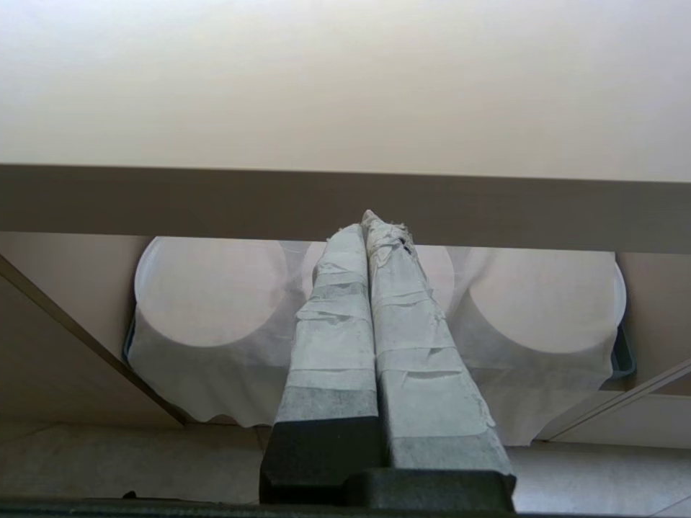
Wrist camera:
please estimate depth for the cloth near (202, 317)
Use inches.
I'd say 27.5 in.
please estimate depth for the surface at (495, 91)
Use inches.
I'd say 13.8 in.
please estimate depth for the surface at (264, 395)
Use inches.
I'd say 30.3 in.
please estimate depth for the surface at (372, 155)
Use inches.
I'd say 12.2 in.
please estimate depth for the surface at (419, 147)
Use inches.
I'd say 12.5 in.
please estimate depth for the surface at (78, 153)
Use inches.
I'd say 12.1 in.
